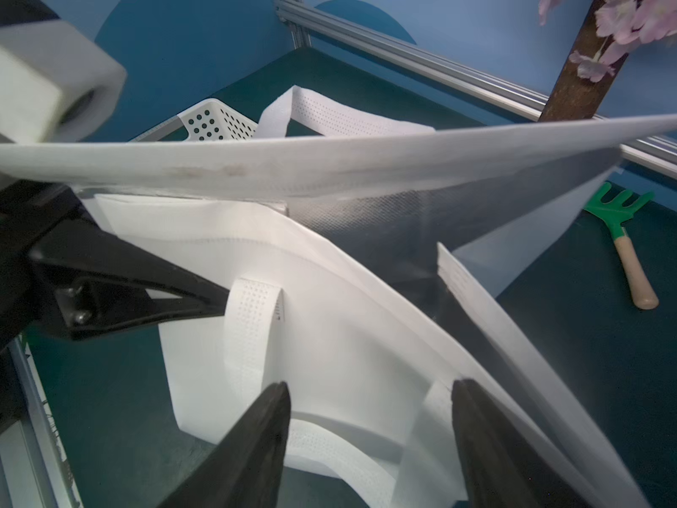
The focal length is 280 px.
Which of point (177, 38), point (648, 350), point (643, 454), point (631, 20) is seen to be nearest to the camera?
point (631, 20)

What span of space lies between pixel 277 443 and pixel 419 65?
0.605 m

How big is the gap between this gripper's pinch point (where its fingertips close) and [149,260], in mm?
115

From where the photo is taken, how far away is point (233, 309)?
14.1 centimetres

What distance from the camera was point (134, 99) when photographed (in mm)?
590

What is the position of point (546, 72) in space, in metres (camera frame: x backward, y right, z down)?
(-0.398, 0.323, -0.262)

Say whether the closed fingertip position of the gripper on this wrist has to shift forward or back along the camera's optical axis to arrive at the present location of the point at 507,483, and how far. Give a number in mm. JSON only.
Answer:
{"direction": "back", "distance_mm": 36}

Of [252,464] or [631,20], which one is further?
[631,20]

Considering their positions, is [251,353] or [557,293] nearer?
[251,353]

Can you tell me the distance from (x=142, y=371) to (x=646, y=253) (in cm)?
66.8

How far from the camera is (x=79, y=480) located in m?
0.318

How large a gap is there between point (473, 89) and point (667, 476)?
20.45 inches

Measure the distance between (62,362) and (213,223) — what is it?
40.2 centimetres

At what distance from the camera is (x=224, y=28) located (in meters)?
0.633

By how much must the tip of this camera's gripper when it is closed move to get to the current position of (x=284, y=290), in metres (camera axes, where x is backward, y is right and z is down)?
(-0.039, -0.038, -0.031)

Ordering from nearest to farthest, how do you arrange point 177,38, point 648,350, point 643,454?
point 643,454 < point 648,350 < point 177,38

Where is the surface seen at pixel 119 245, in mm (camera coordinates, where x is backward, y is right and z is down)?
(-133, -94, -4)

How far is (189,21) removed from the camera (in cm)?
58.3

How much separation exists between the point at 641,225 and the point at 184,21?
2.861ft

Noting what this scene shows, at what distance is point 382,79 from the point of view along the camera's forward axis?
63.5cm

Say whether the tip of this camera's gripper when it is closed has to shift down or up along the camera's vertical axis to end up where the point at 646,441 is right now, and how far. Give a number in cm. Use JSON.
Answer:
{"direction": "down", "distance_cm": 12.6}

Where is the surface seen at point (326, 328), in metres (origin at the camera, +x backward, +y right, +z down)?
(-0.138, -0.005, 0.033)

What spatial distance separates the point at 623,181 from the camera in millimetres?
405

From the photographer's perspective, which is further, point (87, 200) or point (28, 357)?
point (28, 357)

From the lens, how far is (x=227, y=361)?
146 mm

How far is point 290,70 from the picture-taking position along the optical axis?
2.299 feet

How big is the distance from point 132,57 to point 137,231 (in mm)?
614
